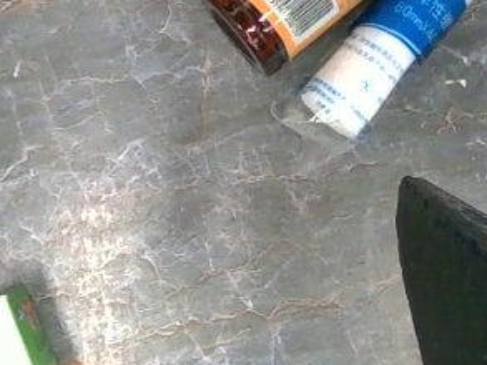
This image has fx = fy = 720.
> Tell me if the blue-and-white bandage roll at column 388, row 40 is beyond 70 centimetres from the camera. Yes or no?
no
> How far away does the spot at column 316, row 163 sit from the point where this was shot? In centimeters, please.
Looks like 31.7 centimetres.
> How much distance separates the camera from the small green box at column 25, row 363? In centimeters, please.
About 28.1 centimetres.
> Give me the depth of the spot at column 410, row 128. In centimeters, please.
Close to 31.8 centimetres.
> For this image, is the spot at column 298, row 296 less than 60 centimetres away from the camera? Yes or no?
yes
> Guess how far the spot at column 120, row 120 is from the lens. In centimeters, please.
Its depth is about 31.5 centimetres.
